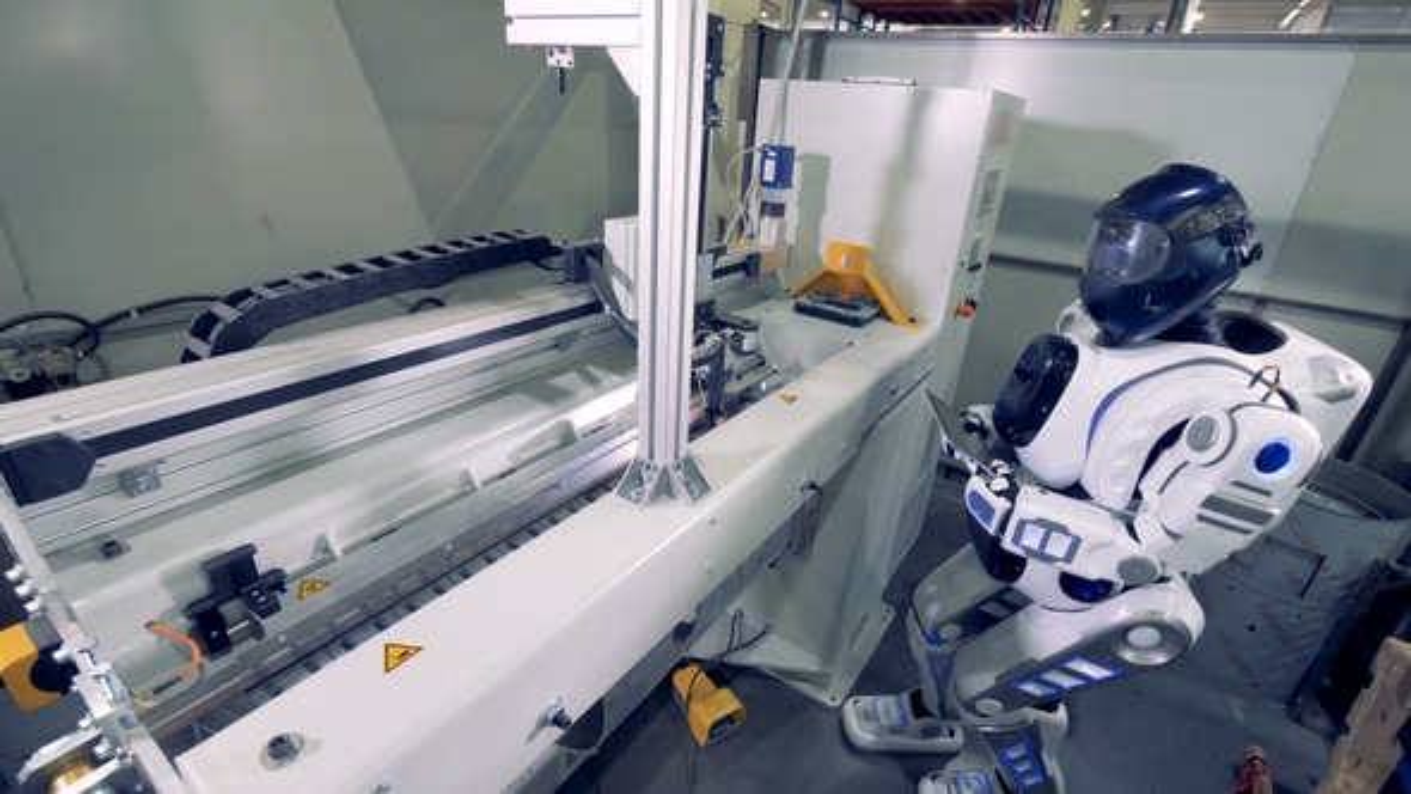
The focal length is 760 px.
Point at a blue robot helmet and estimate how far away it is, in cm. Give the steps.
Pixel: (1165, 252)
Edge pixels: (1094, 321), (1232, 185)
Span in the image = sqrt((1232 - 1094)^2 + (321 - 185)^2) = 194 px
Real span: about 32.0 cm
Depth = focal length * real span / span in the image = 760 * 32.0 / 194 = 125.4 cm
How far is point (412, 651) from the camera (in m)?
0.865
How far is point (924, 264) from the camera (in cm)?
179.5
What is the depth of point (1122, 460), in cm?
129.2
